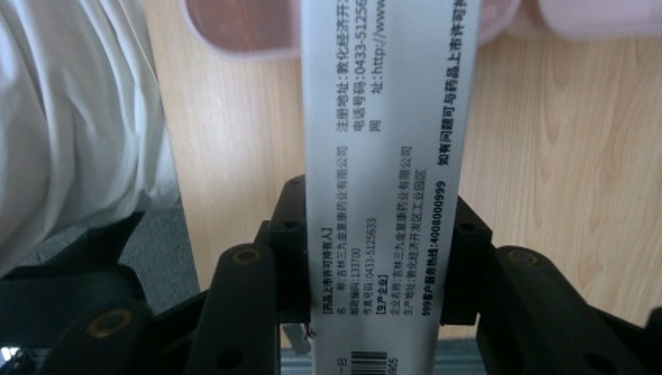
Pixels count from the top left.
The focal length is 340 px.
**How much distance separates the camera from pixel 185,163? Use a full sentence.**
The estimated depth of pixel 185,163 from the camera is 30.9 cm.

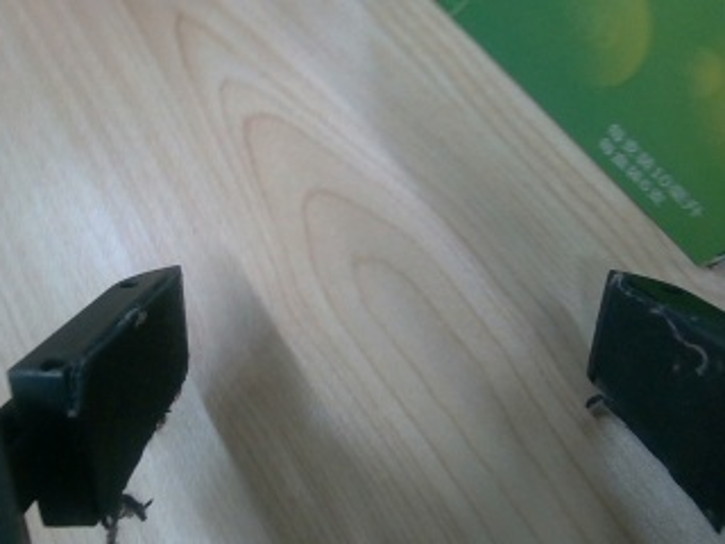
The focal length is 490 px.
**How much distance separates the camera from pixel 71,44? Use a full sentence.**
The estimated depth of pixel 71,44 from the camera is 14.6 cm.

